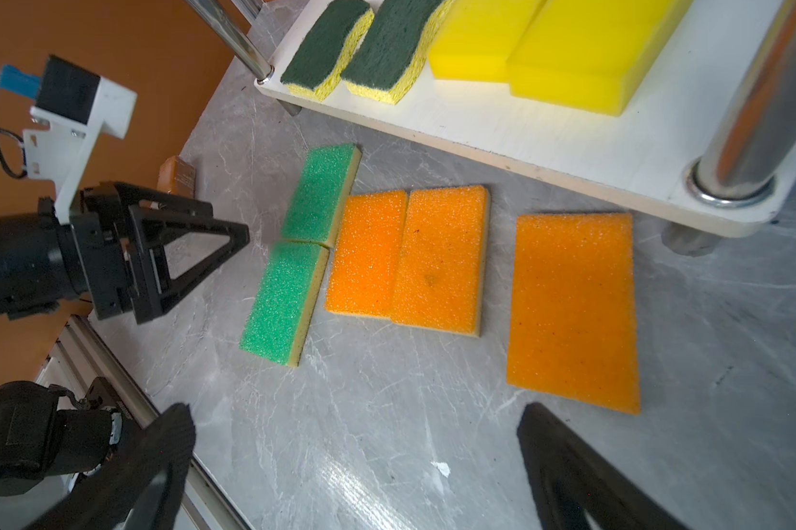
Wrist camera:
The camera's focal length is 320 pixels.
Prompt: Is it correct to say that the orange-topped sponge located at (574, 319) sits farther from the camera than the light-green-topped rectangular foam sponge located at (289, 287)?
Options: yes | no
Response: no

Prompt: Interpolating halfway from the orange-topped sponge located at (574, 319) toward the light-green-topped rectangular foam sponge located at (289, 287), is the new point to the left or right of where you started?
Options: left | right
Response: left

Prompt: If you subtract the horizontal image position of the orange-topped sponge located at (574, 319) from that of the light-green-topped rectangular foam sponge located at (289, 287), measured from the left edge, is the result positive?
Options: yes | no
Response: no

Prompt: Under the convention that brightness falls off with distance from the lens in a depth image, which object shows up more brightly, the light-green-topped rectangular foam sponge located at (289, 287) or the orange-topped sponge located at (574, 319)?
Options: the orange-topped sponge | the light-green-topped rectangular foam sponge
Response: the orange-topped sponge

